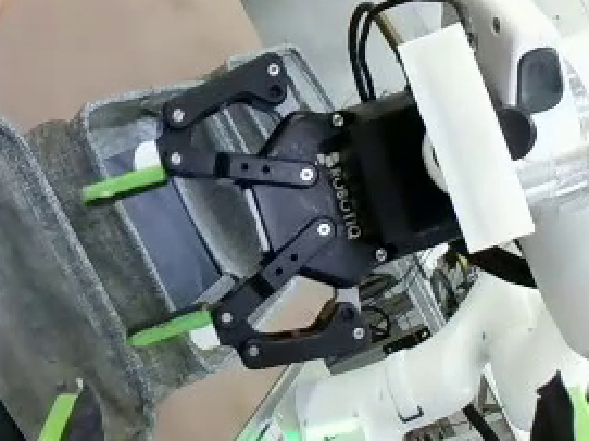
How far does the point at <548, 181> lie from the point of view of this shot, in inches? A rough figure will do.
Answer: The camera is 14in from the point at <548, 181>.
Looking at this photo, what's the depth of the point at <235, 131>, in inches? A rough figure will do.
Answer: Roughly 34in from the viewpoint.
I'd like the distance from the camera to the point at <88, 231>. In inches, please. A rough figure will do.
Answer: I'd say 22in.
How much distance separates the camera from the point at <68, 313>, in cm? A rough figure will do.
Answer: Estimated at 48cm.
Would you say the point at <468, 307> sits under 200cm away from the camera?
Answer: Yes
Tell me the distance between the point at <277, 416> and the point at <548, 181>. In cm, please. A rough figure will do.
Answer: Somewhere around 80cm.
